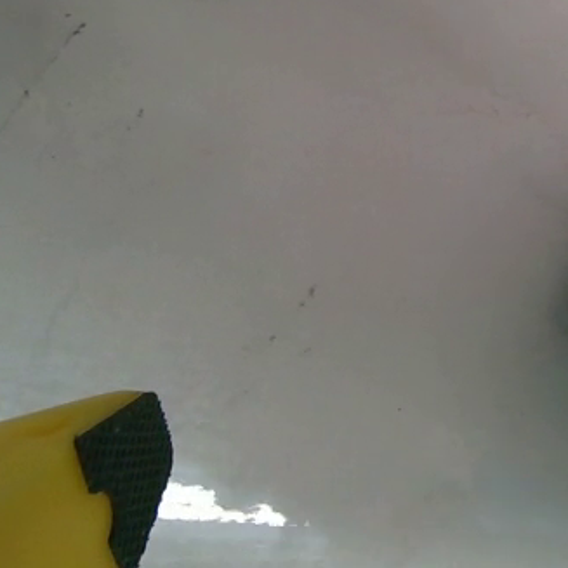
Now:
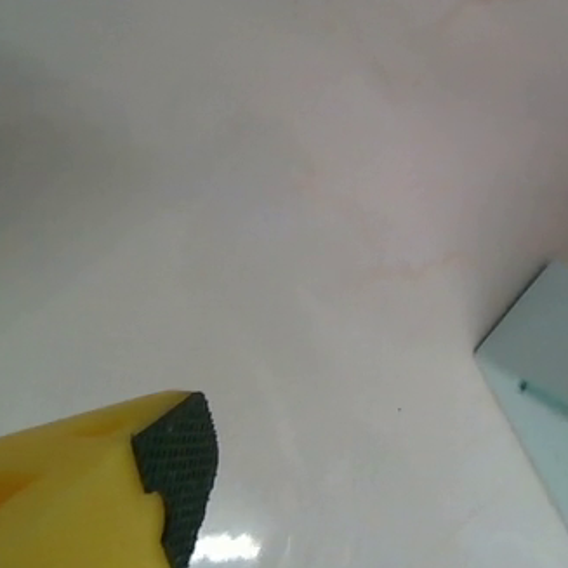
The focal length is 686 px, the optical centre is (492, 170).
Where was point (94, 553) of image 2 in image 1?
on the gripper
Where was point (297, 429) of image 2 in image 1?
[406, 219]
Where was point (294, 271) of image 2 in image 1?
[409, 92]
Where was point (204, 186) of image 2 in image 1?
[350, 13]
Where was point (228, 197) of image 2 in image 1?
[366, 24]
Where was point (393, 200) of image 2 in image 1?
[486, 53]
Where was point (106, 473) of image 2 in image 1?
on the gripper
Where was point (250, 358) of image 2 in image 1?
[375, 152]
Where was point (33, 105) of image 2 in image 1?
out of view
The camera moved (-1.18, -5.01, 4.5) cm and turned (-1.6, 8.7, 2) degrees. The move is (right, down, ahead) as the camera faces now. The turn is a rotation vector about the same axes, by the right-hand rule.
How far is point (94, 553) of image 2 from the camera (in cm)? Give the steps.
Same point in image 1: it moves with the camera, so can't triangulate
Estimated depth: about 6.9 cm
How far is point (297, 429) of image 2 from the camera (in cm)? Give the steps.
Same point in image 1: (406, 219)
Lens distortion: small
Corrected for the turn = (406, 219) rotated by (1.6, -8.7, -2) degrees = (299, 206)
Disparity in y = 206 - 429 = -223 px
Pixels from centre = 206 - 170 = 36 px
Depth = (focal length * move down - pixels from centre * move ahead) / disparity = (686 * (-5.01) - 36 * 4.5) / (-223) = (-3436.86 - 162) / (-223) = -3598.86 / (-223) = 16.1 cm
